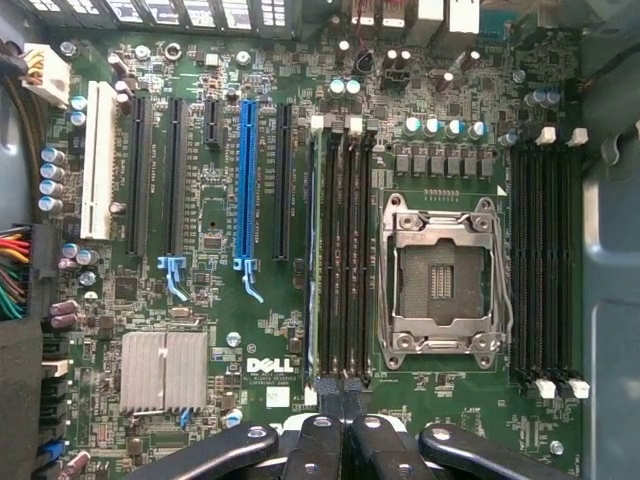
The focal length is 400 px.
- How much farther into the scene does point (187, 173) lie than point (446, 435)?
- 14.0cm.
- Estimate depth: point (139, 60).
- 23.1cm.
- What's the z-distance of point (399, 27) from the camera?
- 22.7cm.
